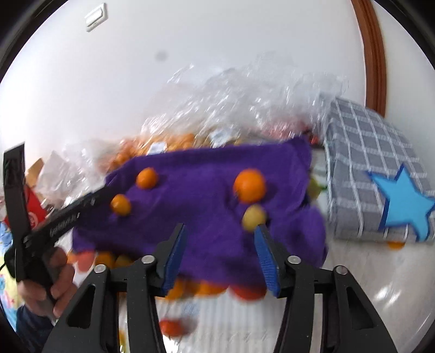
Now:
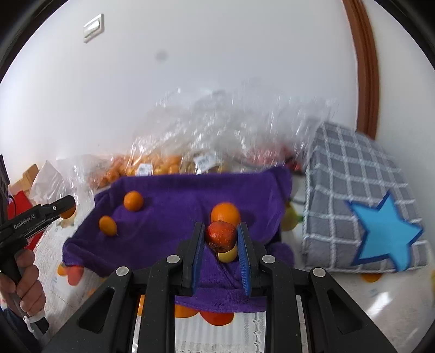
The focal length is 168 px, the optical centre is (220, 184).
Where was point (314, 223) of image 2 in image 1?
[338, 191]
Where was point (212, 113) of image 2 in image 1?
[225, 89]
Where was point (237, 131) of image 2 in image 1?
[251, 106]
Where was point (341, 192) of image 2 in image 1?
[360, 162]
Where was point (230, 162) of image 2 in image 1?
[247, 135]
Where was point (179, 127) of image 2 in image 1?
[191, 105]
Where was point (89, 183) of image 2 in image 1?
[98, 167]
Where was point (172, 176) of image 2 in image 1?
[187, 152]
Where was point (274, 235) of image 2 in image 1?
[301, 201]
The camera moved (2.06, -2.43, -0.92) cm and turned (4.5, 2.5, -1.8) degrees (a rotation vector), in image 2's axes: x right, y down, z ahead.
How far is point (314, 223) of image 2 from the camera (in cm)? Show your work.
Match in image 1: (338, 191)
Lens distortion: too large to triangulate
Estimated depth ≈ 19.3 cm
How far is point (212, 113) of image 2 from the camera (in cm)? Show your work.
Match in image 1: (225, 89)
Lens distortion: too large to triangulate
Estimated depth ≈ 36.8 cm
